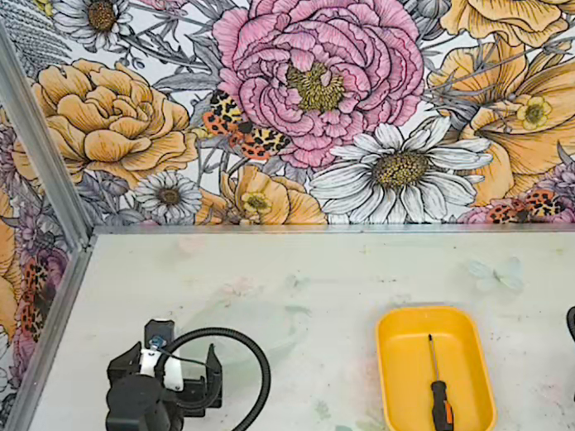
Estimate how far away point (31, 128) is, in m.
1.064
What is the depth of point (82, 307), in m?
1.126
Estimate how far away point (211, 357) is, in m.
0.829
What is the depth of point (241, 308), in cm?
112.7
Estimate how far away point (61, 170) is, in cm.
115.5
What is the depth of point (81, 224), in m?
1.240
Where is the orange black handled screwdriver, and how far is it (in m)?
(443, 418), 0.942 m
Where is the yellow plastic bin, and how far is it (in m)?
(462, 352), 1.056 m
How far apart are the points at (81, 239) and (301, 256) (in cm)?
45.0
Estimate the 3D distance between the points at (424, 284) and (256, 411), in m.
0.553
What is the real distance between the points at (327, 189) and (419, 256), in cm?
21.9
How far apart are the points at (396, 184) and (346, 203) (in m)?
0.106
